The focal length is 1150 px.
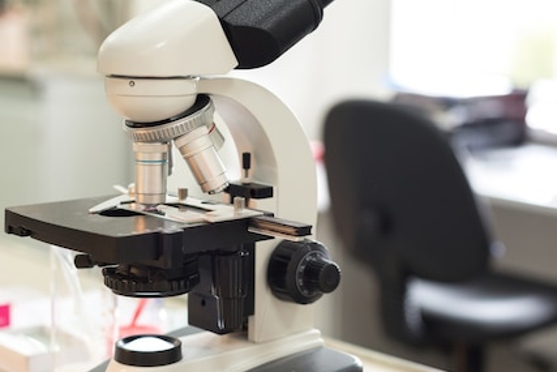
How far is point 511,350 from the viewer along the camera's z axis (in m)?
3.08

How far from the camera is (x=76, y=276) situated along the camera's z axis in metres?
1.43

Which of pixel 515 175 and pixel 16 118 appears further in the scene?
pixel 16 118

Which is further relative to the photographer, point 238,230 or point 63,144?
point 63,144

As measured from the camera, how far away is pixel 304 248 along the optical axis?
1149mm

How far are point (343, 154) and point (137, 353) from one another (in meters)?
1.60

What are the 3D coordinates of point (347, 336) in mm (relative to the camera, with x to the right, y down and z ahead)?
(198, 429, 3291)

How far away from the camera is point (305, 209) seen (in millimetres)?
1173

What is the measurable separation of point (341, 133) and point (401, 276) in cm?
35

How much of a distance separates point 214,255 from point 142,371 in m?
0.13

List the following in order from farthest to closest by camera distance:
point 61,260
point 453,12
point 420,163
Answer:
point 453,12, point 420,163, point 61,260

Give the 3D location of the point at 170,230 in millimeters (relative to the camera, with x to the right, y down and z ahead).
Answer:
(-95, 39, 1009)

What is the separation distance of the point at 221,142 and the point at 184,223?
10cm

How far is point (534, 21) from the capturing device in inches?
136

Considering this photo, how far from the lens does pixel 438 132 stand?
2425 millimetres

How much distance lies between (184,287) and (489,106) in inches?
84.5

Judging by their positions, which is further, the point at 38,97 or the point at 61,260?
the point at 38,97

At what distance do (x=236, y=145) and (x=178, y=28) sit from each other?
179 mm

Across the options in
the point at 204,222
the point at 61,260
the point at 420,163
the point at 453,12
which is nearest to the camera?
the point at 204,222

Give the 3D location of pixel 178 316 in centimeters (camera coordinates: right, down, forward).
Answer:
(-13, 17, 147)

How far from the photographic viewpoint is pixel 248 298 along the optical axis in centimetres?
115

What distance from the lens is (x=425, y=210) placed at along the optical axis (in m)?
2.50

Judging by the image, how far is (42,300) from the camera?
5.26ft
